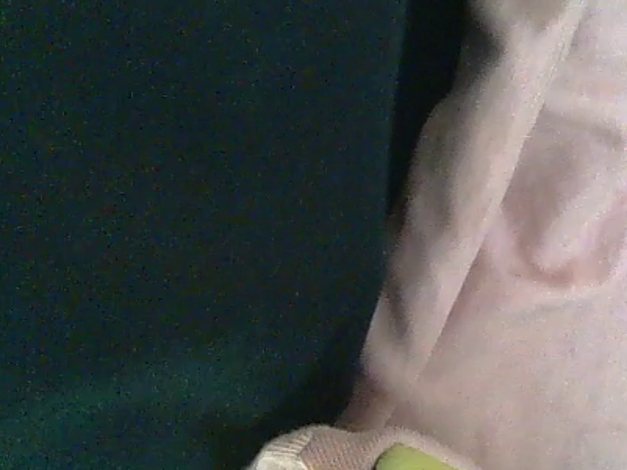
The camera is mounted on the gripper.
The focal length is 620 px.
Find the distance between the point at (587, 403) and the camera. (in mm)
213 millimetres
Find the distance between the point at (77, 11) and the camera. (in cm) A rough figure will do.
9 centimetres
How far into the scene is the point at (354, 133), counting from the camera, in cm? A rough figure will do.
10 centimetres
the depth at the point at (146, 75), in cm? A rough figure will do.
9 centimetres
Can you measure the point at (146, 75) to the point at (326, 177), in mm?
31 millimetres
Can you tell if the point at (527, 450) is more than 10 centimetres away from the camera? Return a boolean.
true
